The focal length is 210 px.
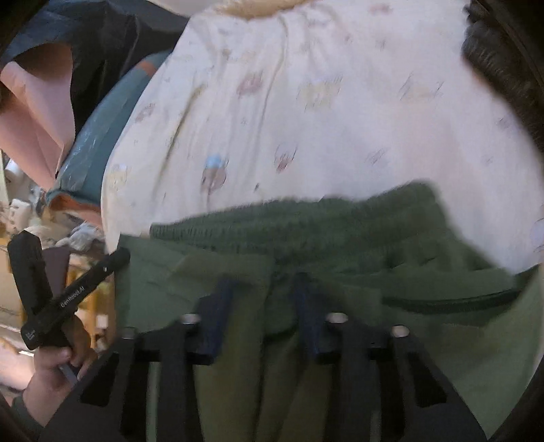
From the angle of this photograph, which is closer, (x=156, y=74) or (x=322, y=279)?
(x=322, y=279)

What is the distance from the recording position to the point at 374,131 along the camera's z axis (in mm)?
152

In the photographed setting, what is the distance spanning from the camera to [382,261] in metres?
0.11

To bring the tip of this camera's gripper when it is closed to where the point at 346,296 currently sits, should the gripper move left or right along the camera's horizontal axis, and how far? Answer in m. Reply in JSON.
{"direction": "right", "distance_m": 0.045}

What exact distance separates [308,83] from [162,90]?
328mm

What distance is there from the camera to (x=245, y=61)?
31.9cm

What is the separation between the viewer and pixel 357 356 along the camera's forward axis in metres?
0.06

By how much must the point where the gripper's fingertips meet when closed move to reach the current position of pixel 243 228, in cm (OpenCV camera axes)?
(-1.8, -3.5, 3.4)

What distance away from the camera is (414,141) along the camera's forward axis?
12.8 cm

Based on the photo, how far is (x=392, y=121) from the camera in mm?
143

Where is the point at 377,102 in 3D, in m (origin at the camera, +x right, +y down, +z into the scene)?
(0.109, -0.120, 0.155)

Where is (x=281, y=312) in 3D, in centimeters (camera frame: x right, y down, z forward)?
(1.1, 5.5, 12.6)

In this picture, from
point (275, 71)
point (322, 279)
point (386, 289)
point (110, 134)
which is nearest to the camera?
point (386, 289)

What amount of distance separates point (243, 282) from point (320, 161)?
0.396 feet

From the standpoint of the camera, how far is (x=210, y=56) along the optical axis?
0.40 meters

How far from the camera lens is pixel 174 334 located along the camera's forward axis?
6.9 cm

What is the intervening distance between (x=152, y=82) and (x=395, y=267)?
0.61 meters

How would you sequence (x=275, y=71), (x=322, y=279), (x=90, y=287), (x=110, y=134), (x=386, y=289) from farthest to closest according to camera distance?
1. (x=110, y=134)
2. (x=275, y=71)
3. (x=90, y=287)
4. (x=322, y=279)
5. (x=386, y=289)

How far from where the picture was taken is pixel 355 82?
0.574 ft

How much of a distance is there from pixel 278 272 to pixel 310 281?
3.4cm

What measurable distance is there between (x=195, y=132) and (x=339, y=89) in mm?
230

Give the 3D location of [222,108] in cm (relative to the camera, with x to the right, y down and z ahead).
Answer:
(-6.6, -18.6, 28.9)

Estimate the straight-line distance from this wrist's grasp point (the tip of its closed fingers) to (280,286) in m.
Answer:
0.01

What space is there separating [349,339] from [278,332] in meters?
0.07

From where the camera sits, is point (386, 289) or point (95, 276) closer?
point (386, 289)

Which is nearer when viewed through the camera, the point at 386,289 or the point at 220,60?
the point at 386,289

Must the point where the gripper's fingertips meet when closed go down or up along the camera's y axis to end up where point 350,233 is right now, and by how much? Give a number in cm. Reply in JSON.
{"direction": "up", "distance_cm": 3.2}
